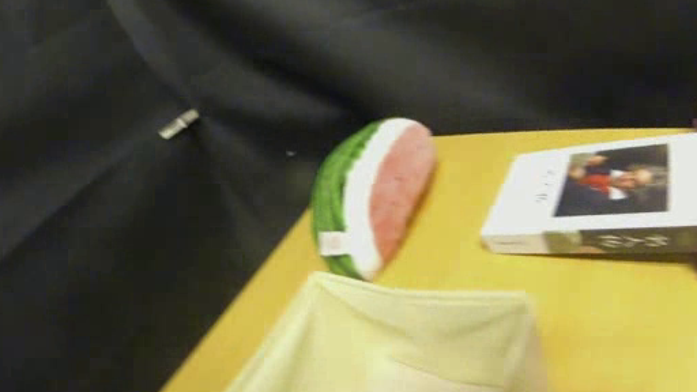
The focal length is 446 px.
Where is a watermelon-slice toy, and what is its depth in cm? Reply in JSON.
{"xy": [373, 196], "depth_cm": 57.4}
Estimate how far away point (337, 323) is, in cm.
40.9
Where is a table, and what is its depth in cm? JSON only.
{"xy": [684, 339], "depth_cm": 31.7}
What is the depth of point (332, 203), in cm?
59.2
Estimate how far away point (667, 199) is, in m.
0.367
